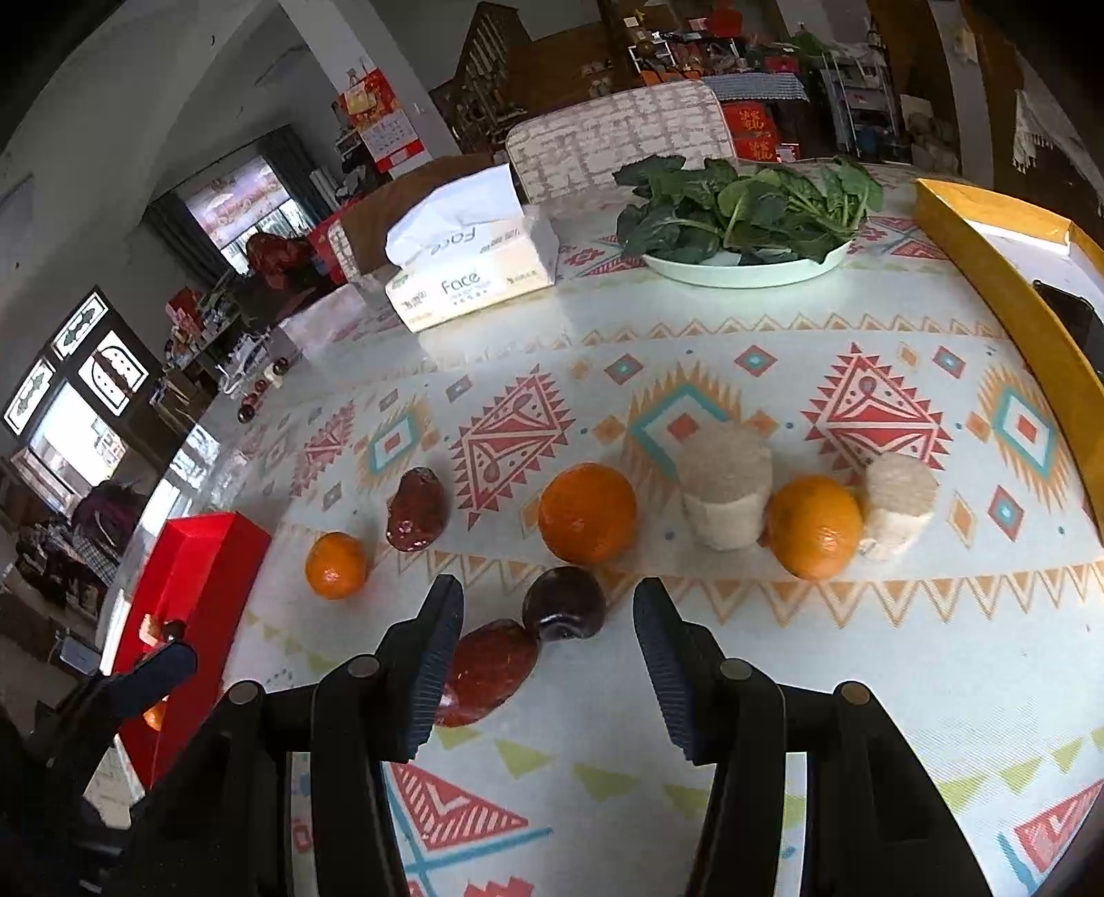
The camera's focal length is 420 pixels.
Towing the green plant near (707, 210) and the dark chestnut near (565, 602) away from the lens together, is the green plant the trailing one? No
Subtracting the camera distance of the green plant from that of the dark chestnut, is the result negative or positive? Negative
